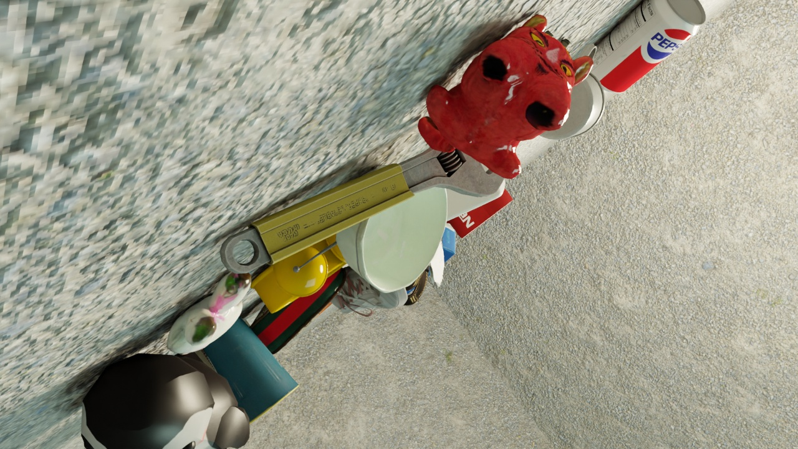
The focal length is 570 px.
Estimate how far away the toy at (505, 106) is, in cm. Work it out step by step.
Edges: (546, 19), (431, 149)
Physical size ≈ 12.7 cm
Size in pixels = √((546 − 431)² + (149 − 19)²) = 174 px
Depth = focal length × physical size / size in pixels = 570 × 12.7 / 174 = 41.6 cm
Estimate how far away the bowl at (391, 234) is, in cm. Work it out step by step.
Edges: (338, 247), (446, 192)
Physical size ≈ 11.0 cm
Size in pixels = √((446 − 338)² + (247 − 192)²) = 121 px
Depth = focal length × physical size / size in pixels = 570 × 11.0 / 121 = 51.8 cm
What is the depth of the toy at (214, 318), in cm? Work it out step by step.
Edges: (169, 350), (251, 275)
Physical size ≈ 9.8 cm
Size in pixels = √((251 − 169)² + (350 − 275)²) = 111 px
Depth = focal length × physical size / size in pixels = 570 × 9.8 / 111 = 50.3 cm
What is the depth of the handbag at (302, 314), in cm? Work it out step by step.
Edges: (263, 343), (344, 269)
Physical size ≈ 15.4 cm
Size in pixels = √((344 − 263)² + (343 − 269)²) = 110 px
Depth = focal length × physical size / size in pixels = 570 × 15.4 / 110 = 79.8 cm
